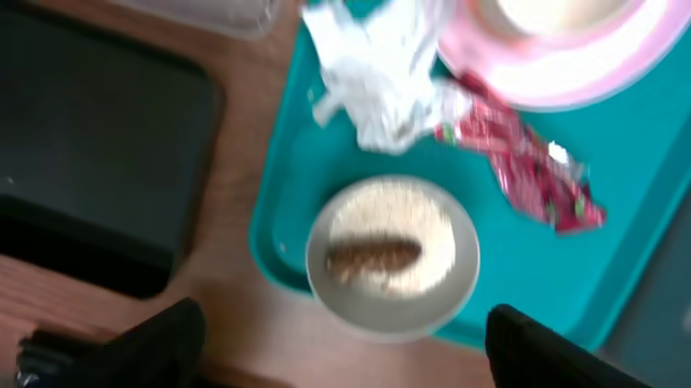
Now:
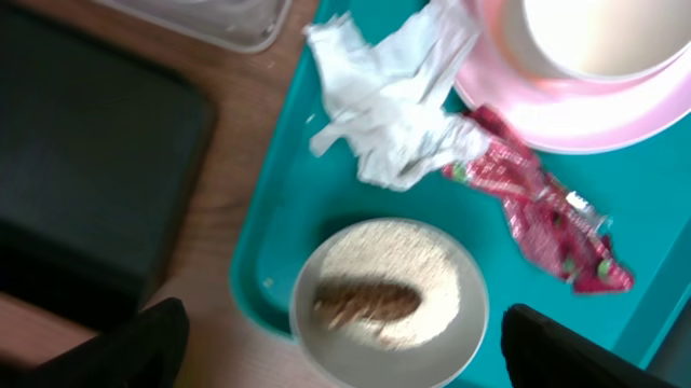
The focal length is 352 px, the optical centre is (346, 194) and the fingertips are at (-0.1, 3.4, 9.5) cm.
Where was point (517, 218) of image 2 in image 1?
[504, 171]
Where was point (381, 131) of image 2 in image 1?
[374, 99]
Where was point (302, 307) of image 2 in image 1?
[316, 267]
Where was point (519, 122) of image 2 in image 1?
[501, 83]
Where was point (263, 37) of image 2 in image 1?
[262, 22]
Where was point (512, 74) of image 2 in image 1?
[489, 39]
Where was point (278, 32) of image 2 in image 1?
[275, 16]
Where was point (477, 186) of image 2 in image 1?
[466, 145]
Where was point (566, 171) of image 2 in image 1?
[548, 129]
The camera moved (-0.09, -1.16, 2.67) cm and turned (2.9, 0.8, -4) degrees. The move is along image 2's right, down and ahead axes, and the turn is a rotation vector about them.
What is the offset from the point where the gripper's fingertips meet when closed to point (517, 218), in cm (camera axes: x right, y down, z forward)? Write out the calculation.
Match in image 1: (504, 171)
Lens distortion: small
Without the rotation = (504, 171) rotated by (-2.9, -0.8, 4) degrees = (499, 200)
Parallax in x = 499 − 517 = -18 px
Pixels from centre = 499 − 346 = 153 px
Depth = (focal length × move right − pixels from centre × move ahead) / parallax = (352 × (-0.09) − 153 × 2.67) / (-18) = (-31.68 − 408.51) / (-18) = -440.19 / (-18) = 24.5 cm
Right of the camera = (x − centre x) × depth / focal length = (517 − 346) × 24.5 / 352 = 11.9 cm
Down from the camera = (y − centre y) × depth / focal length = (218 − 194) × 24.5 / 352 = 1.7 cm
Offset = (right, down, depth) − fingertips = (11.9, 1.7, 24.5) − (-0.1, 3.4, 9.5) = (12.0, -1.7, 15.0) cm
If I closed now, would that point be between the fingertips? no
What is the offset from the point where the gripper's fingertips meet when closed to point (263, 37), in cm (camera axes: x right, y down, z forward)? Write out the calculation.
Match in image 1: (262, 22)
Lens distortion: small
Without the rotation = (262, 22) rotated by (-2.9, -0.8, 4) degrees = (270, 38)
Parallax in x = 270 − 263 = 7 px, too small to triangulate
Estimated depth ≈ 23.4 cm
Right of the camera ≈ -5.5 cm
Down from the camera ≈ -10.6 cm
Offset = (right, down, depth) − fingertips = (-5.5, -10.6, 23.4) − (-0.1, 3.4, 9.5) = (-5.4, -14.0, 13.9) cm
If I closed now, would that point be between the fingertips? no
